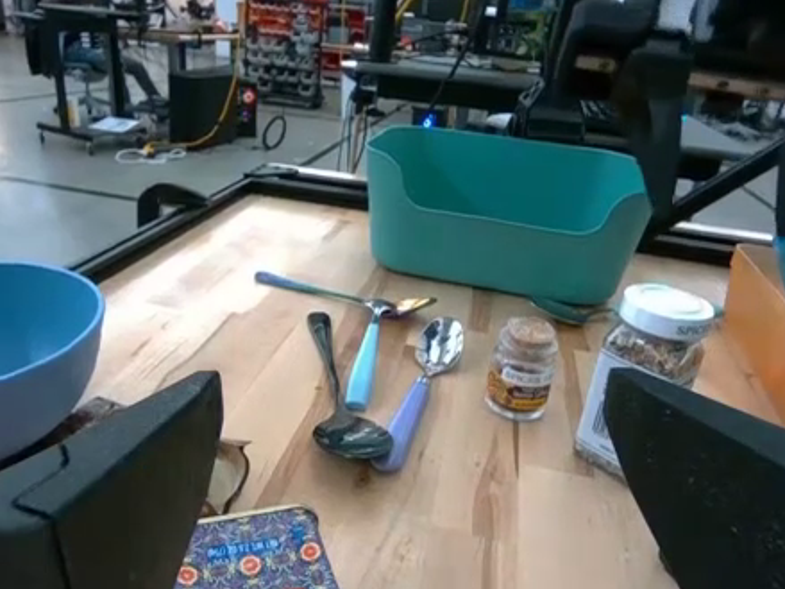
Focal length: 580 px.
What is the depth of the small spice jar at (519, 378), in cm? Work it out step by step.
Real size: about 6.5 cm
Edges: (510, 418), (534, 319)
Size in the image = sqrt((534 - 510)^2 + (418 - 319)^2) = 102 px
Distance from the camera = focal length * real size / size in the image = 580 * 6.5 / 102 = 37.0 cm
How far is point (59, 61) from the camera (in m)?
3.93
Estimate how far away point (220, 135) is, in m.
4.52
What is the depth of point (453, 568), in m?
0.27
